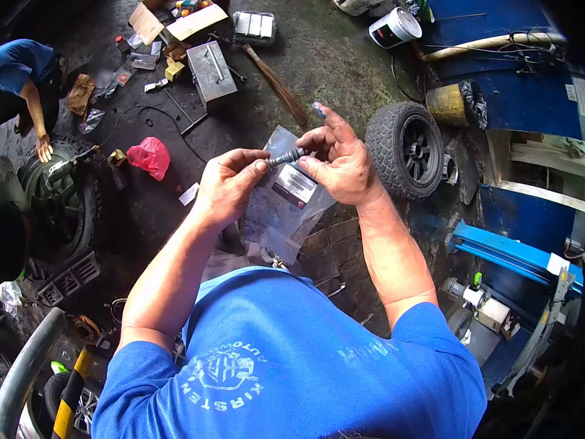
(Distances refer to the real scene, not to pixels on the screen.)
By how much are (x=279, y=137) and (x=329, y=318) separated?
0.863ft

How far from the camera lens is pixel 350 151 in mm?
262

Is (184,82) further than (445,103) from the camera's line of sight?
No

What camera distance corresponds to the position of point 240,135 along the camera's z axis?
1204mm

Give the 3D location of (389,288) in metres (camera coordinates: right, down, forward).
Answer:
(0.162, 0.111, 0.336)

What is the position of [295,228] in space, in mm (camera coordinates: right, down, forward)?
(5, 15, 378)

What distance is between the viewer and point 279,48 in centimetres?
115.1

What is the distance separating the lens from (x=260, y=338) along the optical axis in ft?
0.777

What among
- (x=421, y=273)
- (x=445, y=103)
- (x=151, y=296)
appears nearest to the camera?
(x=151, y=296)

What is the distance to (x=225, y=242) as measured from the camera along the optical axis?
120.8 cm

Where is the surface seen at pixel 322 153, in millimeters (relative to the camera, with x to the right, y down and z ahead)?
(44, -97, 321)

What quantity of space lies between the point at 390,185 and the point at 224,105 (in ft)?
3.875

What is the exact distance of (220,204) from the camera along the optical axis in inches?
10.33

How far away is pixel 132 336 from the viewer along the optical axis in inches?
8.08

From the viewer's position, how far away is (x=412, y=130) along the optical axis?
55.69 inches

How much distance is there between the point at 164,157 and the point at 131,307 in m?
0.934

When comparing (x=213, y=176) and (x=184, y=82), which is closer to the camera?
(x=213, y=176)

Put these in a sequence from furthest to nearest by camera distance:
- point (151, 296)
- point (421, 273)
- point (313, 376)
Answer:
point (421, 273), point (151, 296), point (313, 376)

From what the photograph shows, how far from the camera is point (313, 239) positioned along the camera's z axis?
147.8cm

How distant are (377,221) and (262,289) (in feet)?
0.657

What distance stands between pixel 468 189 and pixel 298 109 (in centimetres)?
225.5

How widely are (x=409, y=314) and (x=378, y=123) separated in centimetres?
142.5
